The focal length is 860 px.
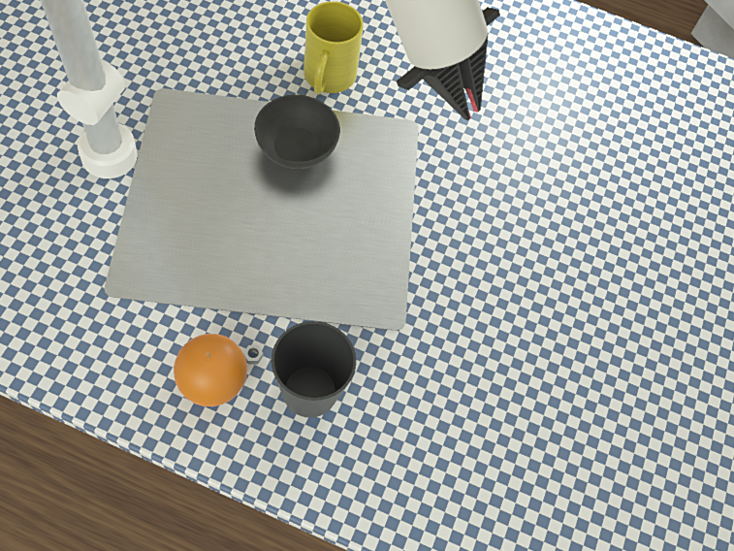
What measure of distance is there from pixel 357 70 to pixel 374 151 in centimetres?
13.0

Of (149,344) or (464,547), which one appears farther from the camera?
(149,344)

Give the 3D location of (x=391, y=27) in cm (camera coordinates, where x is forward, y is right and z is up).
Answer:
(124.7, 3.5, 35.9)

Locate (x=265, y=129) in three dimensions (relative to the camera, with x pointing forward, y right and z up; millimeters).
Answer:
(1115, -132, 189)

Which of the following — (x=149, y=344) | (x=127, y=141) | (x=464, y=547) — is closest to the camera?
(x=464, y=547)

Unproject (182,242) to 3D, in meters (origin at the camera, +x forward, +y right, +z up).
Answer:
(1.045, -0.224, 0.041)

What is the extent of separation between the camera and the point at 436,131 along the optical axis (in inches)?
45.91

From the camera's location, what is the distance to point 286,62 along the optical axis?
1.196m

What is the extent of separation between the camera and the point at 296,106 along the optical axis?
3.703 ft

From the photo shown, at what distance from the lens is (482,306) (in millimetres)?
1047

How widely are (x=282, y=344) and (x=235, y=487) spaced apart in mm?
160

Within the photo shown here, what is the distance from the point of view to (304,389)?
0.970 meters

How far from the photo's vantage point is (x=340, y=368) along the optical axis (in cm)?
94.4

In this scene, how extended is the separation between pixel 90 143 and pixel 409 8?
54.7cm

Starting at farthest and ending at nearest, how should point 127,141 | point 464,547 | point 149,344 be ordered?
point 127,141 → point 149,344 → point 464,547

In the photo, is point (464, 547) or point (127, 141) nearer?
point (464, 547)

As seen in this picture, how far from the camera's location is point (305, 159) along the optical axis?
3.660 ft

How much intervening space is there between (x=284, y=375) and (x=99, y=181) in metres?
0.355

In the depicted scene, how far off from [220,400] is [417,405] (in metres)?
0.223

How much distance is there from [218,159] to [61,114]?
8.45 inches

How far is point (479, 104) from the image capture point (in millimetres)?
735

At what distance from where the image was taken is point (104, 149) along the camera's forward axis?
1046mm
